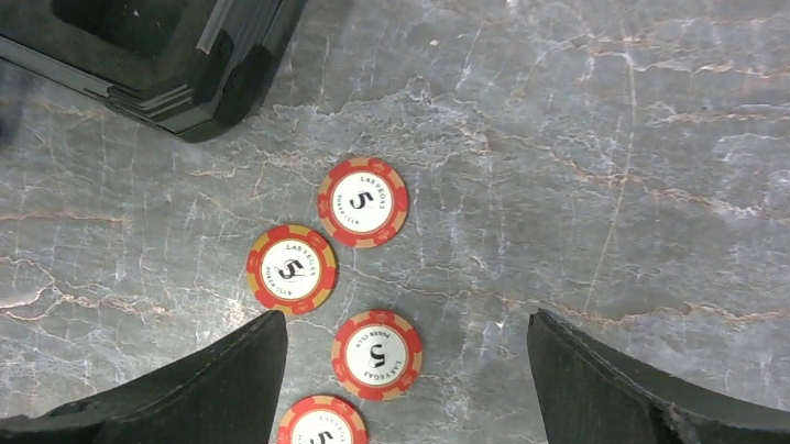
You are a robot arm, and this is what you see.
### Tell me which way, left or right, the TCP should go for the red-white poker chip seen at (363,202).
left

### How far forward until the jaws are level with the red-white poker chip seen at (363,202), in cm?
7 centimeters

